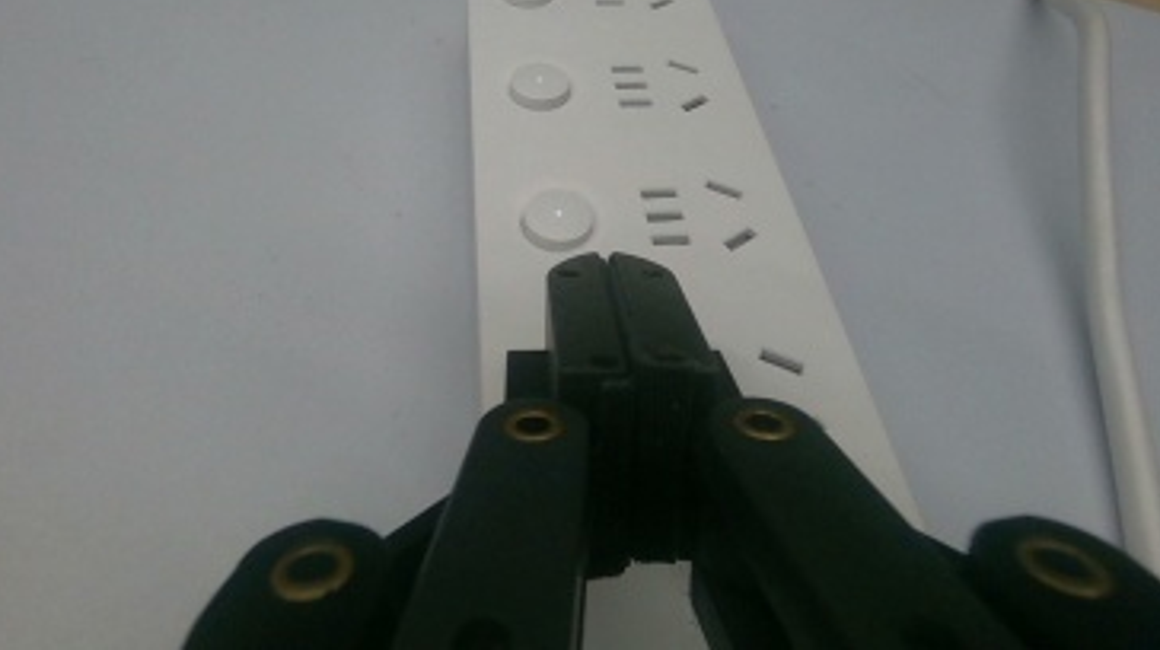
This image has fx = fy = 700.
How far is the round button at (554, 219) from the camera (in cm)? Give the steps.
Physical span ≈ 1.5 cm
Edges: (521, 219), (594, 219)
Span in pixels = 594 − 521 = 73 px
Depth = focal length × physical span / span in pixels = 700 × 1.5 / 73 = 14.4 cm
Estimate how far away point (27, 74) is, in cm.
21.1
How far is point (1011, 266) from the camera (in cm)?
18.0
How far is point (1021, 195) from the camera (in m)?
0.20
